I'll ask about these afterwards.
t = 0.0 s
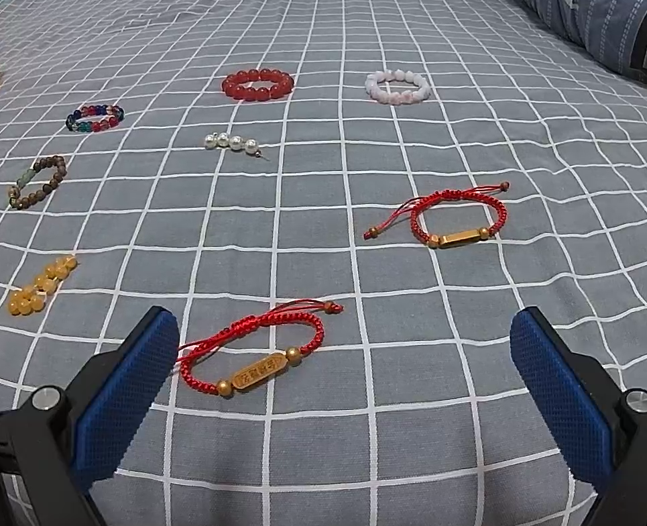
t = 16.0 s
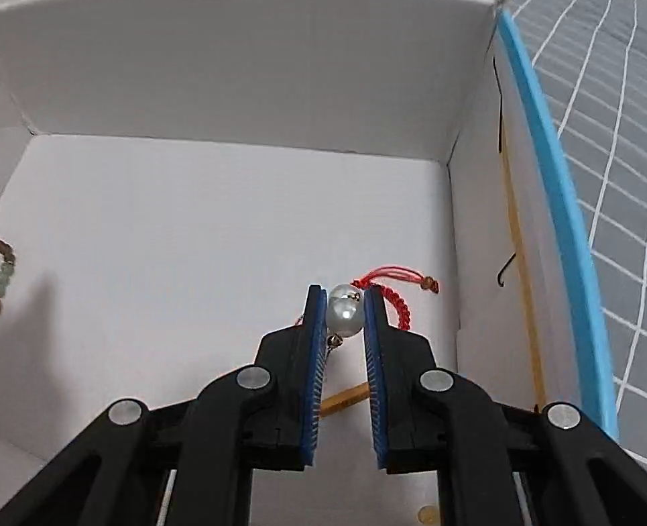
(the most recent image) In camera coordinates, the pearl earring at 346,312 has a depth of twelve centimetres.
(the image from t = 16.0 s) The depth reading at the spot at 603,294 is twenty-one centimetres.
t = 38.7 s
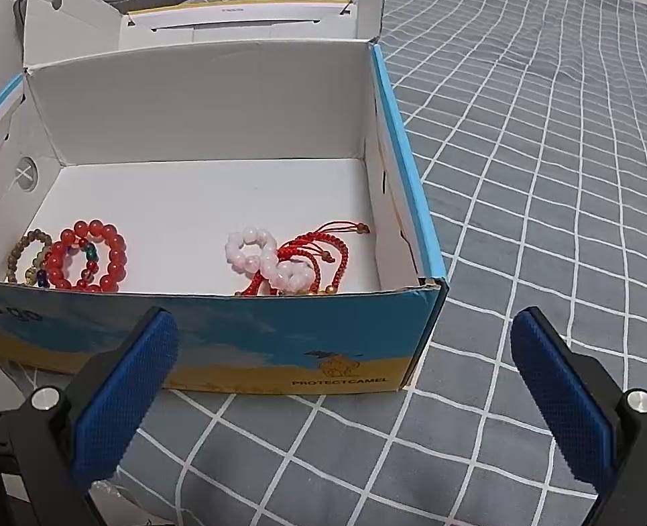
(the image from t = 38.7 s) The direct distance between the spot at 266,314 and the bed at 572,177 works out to thirty-six centimetres.
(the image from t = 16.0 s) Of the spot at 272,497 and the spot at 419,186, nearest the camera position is the spot at 272,497.
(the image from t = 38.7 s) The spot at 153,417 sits twenty-three centimetres from the camera.
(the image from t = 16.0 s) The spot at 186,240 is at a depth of twenty-three centimetres.
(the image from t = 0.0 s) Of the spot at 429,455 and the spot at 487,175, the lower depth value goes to the spot at 429,455.
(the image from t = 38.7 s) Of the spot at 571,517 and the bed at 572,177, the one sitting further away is the bed at 572,177.
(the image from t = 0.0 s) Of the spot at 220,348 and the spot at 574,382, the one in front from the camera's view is the spot at 574,382.
